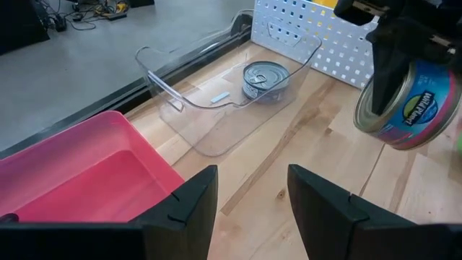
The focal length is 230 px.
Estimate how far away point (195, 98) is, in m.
0.420
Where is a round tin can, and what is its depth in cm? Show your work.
Location: (265, 73)
Edges: (244, 81), (288, 83)
Span in pixels = √((288 − 244)² + (83 − 81)²) = 44 px
Physical span ≈ 7.5 cm
Distance from the camera = focal length × physical span ÷ span in pixels = 230 × 7.5 ÷ 44 = 39.2 cm
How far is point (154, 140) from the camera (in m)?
0.354
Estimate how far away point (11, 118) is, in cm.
150.5
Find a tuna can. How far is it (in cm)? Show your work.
Location: (419, 113)
Edges: (387, 143), (430, 63)
Span in pixels = √((430 − 387)² + (143 − 63)²) = 91 px
Physical span ≈ 7.5 cm
Distance from the camera = focal length × physical span ÷ span in pixels = 230 × 7.5 ÷ 91 = 19.0 cm
